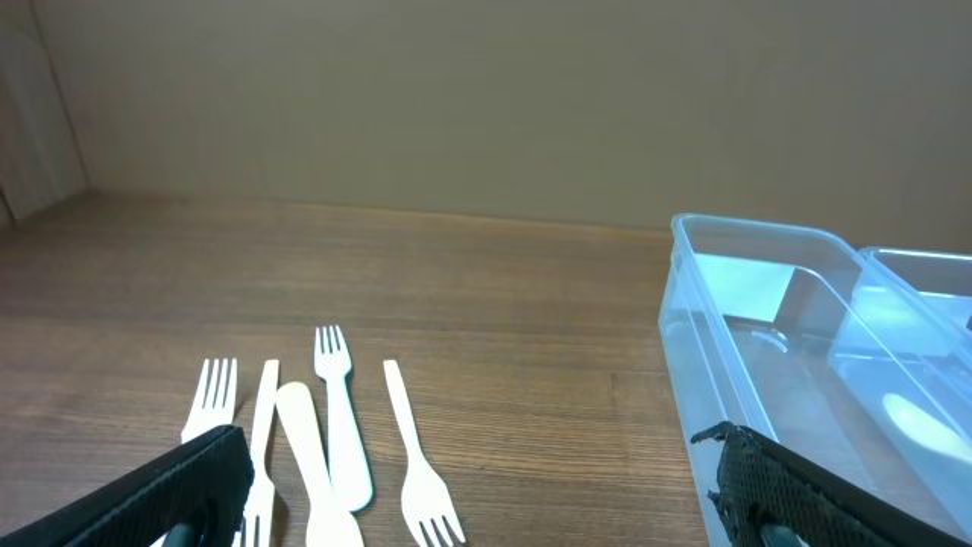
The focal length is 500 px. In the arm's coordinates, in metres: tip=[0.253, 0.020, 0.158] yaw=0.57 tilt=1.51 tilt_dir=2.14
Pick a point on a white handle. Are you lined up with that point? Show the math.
White handle: at (345, 450)
Spot straight below the gripper: below the picture
Gap right in the picture ≈ -0.074 m
Gap up in the picture ≈ 0.137 m
Picture right, in the arm's axes = (cos(yaw), sin(yaw)) = (cos(0.57), sin(0.57)) = (0.842, 0.540)
Picture up, in the arm's axes = (-sin(yaw), cos(yaw)) = (-0.540, 0.842)
Move = gap right × picture right + gap up × picture up = -0.074 × (0.842, 0.540) + 0.137 × (-0.540, 0.842) = (-0.136, 0.075) m
Target = tip + move = (0.253, 0.020) + (-0.136, 0.075) = (0.117, 0.095) m
Length of the move = √((-0.136)² + 0.075²) = 0.155 m
Lined up (within 0.02 m)? 0.155 ≥ 0.02, so no
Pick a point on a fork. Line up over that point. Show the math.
Fork: at (427, 502)
Spot straight below the gripper: below the picture
Gap right in the picture ≈ -0.022 m
Gap up in the picture ≈ 0.107 m
Picture right, in the arm's axes = (cos(yaw), sin(yaw)) = (cos(0.57), sin(0.57)) = (0.842, 0.540)
Picture up, in the arm's axes = (-sin(yaw), cos(yaw)) = (-0.540, 0.842)
Move = gap right × picture right + gap up × picture up = -0.022 × (0.842, 0.540) + 0.107 × (-0.540, 0.842) = (-0.076, 0.078) m
Target = tip + move = (0.253, 0.020) + (-0.076, 0.078) = (0.177, 0.098) m
Length of the move = √((-0.076)² + 0.078²) = 0.109 m
Lined up already (within 0.02 m)? 0.109 ≥ 0.02, so no
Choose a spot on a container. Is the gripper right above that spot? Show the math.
Container: at (811, 357)
Spot straight below the gripper: below the picture
Gap right in the picture ≈ 0.281 m
Gap up in the picture ≈ 0.256 m
Picture right, in the arm's axes = (cos(yaw), sin(yaw)) = (cos(0.57), sin(0.57)) = (0.842, 0.540)
Picture up, in the arm's axes = (-sin(yaw), cos(yaw)) = (-0.540, 0.842)
Move = gap right × picture right + gap up × picture up = 0.281 × (0.842, 0.540) + 0.256 × (-0.540, 0.842) = (0.098, 0.367) m
Target = tip + move = (0.253, 0.020) + (0.098, 0.367) = (0.351, 0.387) m
Length of the move = √(0.098² + 0.367²) = 0.380 m
Lined up (within 0.02 m)? 0.380 ≥ 0.02, so no
